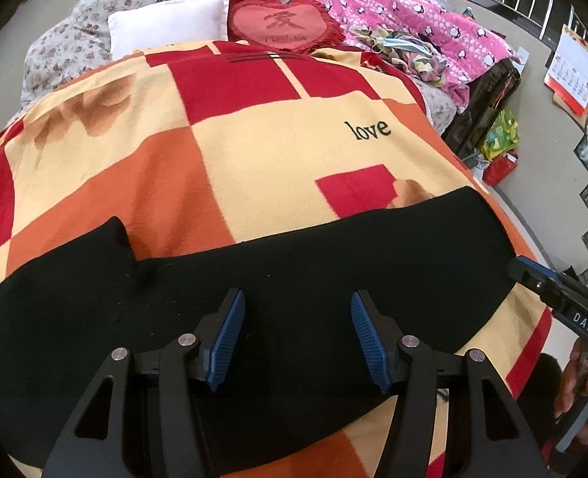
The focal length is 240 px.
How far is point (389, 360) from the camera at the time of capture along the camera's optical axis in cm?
6.9

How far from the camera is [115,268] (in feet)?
0.352

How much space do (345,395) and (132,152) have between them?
0.806 ft

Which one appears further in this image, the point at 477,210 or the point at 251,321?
the point at 477,210

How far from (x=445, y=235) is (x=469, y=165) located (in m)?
1.431

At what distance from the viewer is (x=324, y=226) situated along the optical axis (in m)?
0.161

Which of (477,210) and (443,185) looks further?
(443,185)

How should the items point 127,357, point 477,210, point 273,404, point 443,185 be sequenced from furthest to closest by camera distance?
point 443,185
point 477,210
point 273,404
point 127,357

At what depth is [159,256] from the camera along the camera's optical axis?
5.65 inches

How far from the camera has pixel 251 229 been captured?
169 millimetres

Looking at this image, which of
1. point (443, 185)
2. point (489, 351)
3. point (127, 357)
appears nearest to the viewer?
point (127, 357)

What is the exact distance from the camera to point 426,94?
52.5 centimetres

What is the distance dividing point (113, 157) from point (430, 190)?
324 mm

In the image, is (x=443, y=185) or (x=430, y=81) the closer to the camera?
(x=443, y=185)

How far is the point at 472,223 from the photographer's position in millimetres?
176

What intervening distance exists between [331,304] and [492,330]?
15.7cm

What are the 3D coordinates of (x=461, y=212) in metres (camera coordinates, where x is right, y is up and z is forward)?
(0.154, 0.024, 0.182)

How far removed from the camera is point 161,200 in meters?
0.162

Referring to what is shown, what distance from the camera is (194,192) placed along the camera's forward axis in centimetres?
17.1

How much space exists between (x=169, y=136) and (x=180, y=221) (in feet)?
0.294

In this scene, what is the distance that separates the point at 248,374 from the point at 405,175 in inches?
9.03

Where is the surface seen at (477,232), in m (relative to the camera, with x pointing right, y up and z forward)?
(0.167, 0.006, 0.171)

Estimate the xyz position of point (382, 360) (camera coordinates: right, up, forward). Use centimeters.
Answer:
(3.0, -4.1, 7.1)
